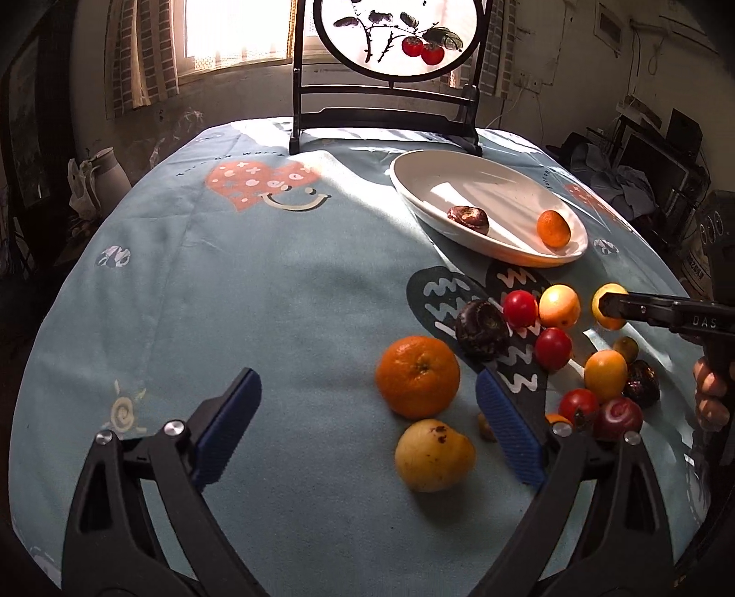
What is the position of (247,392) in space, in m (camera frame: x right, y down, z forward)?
(-0.043, 0.034, 0.092)

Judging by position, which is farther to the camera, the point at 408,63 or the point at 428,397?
the point at 408,63

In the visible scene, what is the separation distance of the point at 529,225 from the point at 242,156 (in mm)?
423

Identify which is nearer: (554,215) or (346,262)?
(346,262)

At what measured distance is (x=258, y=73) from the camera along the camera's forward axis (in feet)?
2.461

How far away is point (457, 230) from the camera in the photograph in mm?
225

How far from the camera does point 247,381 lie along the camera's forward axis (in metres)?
0.093

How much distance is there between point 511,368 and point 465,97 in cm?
54.7

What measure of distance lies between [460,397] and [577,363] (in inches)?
4.56

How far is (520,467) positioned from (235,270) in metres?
0.226

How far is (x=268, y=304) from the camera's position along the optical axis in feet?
0.642

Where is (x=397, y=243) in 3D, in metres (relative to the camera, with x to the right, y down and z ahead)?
(0.027, -0.050, 0.256)

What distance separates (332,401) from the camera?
15.4 cm

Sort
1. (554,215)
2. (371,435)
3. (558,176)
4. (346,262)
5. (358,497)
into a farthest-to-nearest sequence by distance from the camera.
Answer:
(558,176) → (554,215) → (346,262) → (371,435) → (358,497)

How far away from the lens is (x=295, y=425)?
0.465 ft

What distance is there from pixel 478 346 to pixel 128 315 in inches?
10.41

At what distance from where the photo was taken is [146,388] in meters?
0.138

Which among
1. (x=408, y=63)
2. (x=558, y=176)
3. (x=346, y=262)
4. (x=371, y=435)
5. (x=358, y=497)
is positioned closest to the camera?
(x=358, y=497)

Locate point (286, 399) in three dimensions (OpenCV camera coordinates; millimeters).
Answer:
(-46, 58, 152)

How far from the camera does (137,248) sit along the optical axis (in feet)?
0.699

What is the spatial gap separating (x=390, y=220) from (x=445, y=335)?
141 millimetres

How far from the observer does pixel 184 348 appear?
0.162m

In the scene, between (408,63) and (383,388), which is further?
(408,63)
